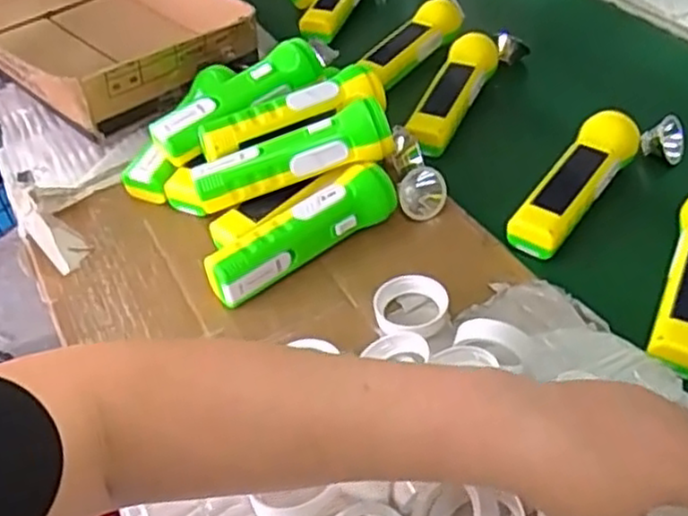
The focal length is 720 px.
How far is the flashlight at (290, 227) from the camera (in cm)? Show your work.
Opposite edges: (207, 281), (388, 175)
Actual span ≈ 16.6 cm
Span in pixels = sqrt((388 - 207)^2 + (281 - 175)^2) = 210 px
Depth = focal length * actual span / span in pixels = 720 * 16.6 / 210 = 56.9 cm
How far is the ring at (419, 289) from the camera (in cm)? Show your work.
Opposite edges: (372, 304), (449, 304)
Actual span ≈ 5.7 cm
Span in pixels = 449 - 372 = 77 px
Depth = focal length * actual span / span in pixels = 720 * 5.7 / 77 = 53.3 cm
